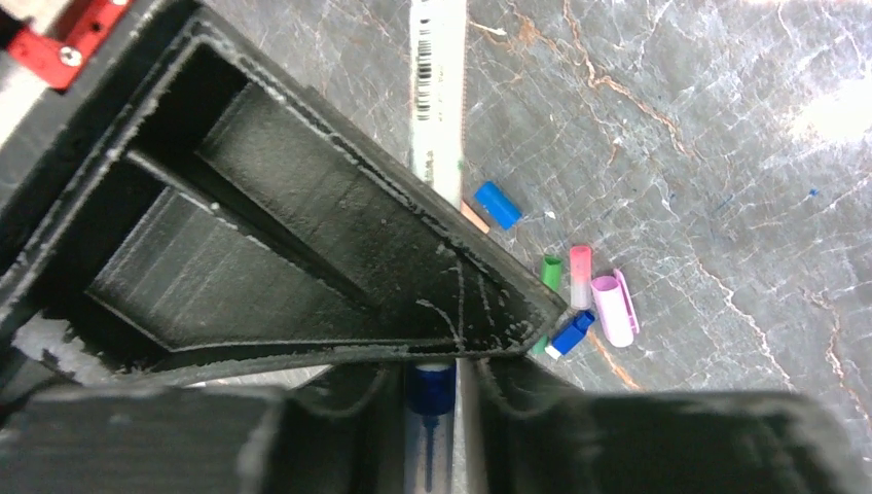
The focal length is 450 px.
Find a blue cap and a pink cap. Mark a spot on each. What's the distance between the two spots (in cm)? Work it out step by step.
Blue cap: at (495, 201), depth ≈ 28.0 cm
Pink cap: at (616, 309), depth ≈ 26.0 cm
Gap across the image ≈ 9.5 cm
Depth gap = 28.0 - 26.0 = 2.0 cm
Straight-line distance = √(gap across the image² + depth gap²) = √(9.5² + 2.0²) = 9.7 cm
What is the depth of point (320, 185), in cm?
8.2
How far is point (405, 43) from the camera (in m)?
0.280
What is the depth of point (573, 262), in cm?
27.6
